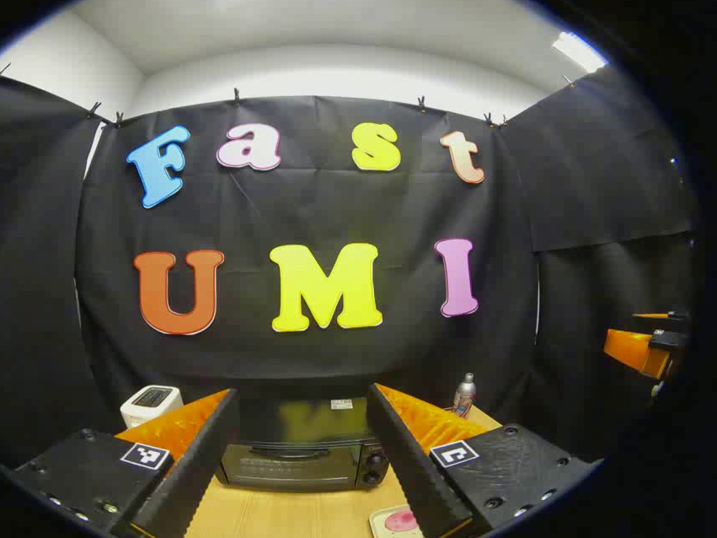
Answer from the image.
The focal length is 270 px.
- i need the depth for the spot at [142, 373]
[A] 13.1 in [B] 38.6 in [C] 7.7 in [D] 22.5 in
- D
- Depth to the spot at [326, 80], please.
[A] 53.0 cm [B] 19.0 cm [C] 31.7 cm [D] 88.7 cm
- D
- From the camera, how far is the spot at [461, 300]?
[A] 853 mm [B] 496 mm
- A
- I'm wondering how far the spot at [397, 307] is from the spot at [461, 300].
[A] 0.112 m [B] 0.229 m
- B
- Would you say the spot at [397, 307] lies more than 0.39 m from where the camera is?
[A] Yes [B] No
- A
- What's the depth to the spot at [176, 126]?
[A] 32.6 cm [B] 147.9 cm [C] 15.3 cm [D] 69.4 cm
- D
